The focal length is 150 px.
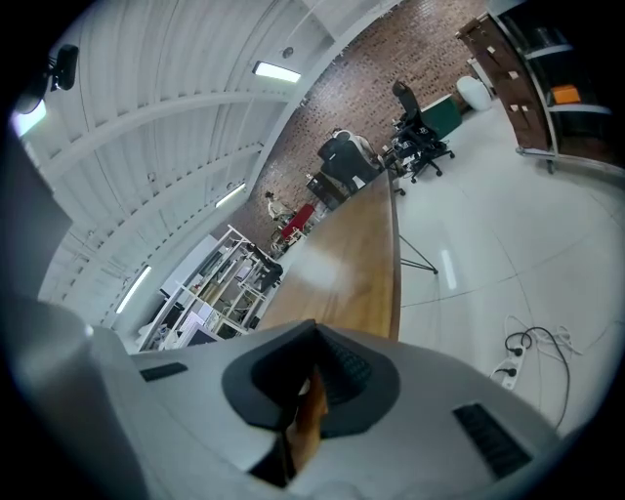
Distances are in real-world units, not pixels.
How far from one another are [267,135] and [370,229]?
158.10 inches

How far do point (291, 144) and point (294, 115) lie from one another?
2.117 feet

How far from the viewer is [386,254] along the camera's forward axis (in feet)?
0.848

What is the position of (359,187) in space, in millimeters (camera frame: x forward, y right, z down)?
(1557, 508, -689)

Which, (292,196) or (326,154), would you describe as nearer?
(326,154)

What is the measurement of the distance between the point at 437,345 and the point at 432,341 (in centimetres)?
3.7

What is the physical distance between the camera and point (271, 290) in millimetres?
3142

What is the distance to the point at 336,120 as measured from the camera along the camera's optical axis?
7.663 feet

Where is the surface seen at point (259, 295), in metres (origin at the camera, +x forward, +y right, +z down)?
(3.144, -1.261, 1.079)

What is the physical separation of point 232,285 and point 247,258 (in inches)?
32.65

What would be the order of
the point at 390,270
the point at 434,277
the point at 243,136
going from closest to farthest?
the point at 390,270, the point at 434,277, the point at 243,136

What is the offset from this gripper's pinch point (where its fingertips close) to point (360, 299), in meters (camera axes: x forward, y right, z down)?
(0.131, 0.085, 0.035)

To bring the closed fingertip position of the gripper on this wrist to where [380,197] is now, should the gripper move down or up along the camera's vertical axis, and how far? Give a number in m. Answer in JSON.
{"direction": "up", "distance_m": 0.213}

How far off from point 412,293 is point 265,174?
4.389 metres

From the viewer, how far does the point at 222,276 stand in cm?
298.1

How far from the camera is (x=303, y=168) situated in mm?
3369

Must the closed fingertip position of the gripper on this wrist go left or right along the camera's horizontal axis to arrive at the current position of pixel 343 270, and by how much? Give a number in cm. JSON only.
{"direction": "right", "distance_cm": 7.5}

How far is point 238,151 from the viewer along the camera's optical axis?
271.2 centimetres

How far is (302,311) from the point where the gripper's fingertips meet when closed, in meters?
0.286

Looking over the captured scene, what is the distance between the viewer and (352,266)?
32.7 centimetres

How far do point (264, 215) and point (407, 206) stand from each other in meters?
4.800

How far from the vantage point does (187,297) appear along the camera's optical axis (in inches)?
147.44

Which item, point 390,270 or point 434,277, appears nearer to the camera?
point 390,270

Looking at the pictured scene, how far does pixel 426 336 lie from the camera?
0.571m

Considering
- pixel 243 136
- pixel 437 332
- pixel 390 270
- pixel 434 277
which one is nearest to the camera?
pixel 390 270

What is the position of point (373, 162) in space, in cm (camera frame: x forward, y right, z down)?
(150.3, 67.9, -99.0)

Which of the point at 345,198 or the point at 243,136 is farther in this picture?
the point at 345,198
